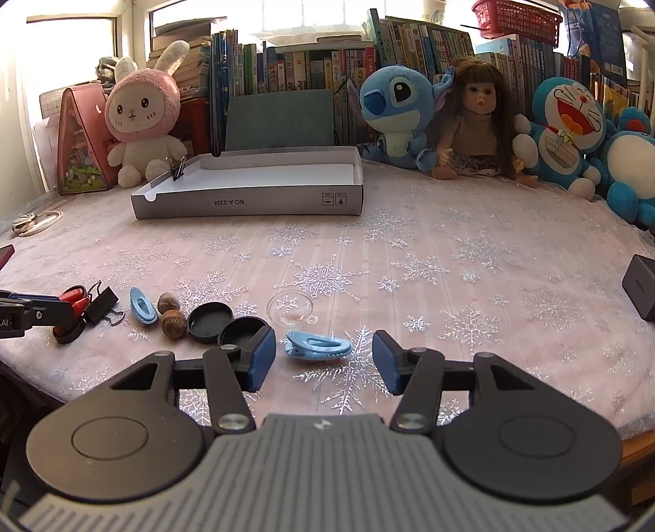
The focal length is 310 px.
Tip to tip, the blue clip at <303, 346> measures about 0.036 m.
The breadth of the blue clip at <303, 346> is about 0.015 m.
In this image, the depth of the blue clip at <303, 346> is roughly 0.168 m.
